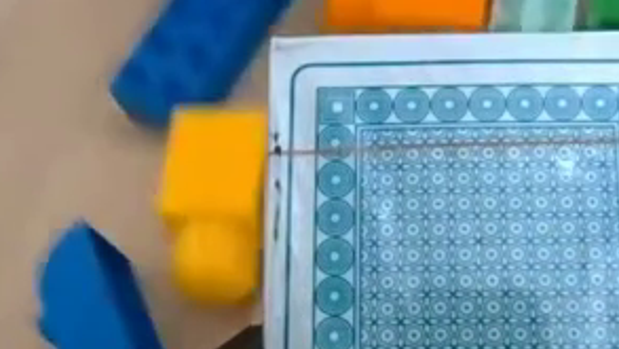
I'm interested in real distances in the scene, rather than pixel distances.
Prompt: Please give distance of the point at [575, 284] from the point at [611, 11]. Roughly is fine.
Response: around 16 cm

Prompt: Not the pixel distance, the real one: how far is the point at [510, 83] from the point at [167, 96]? Roughly is fine.
Response: around 17 cm

Prompt: In terms of depth, which comes first from the camera: the point at [343, 333] or the point at [248, 295]?
Response: the point at [343, 333]

Prompt: If you measured from the camera, would the point at [609, 282] or the point at [167, 96] be closer?
Response: the point at [609, 282]

Prompt: Tell me the distance between the camera and the point at [510, 83]. Roughly is fine.
Response: around 10 cm

